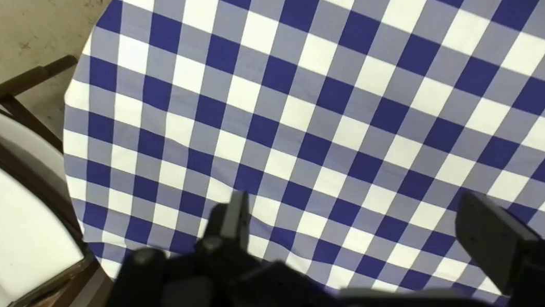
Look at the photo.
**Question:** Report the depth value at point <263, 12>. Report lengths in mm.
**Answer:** Approx. 482 mm

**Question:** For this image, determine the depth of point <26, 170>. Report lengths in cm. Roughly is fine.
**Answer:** Approx. 105 cm

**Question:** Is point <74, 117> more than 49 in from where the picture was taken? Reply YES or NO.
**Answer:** NO

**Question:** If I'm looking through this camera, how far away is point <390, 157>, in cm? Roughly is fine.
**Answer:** Approx. 55 cm

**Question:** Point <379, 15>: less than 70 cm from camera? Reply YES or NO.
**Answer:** YES

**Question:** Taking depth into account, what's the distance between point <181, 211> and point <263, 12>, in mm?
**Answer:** Approx. 350 mm

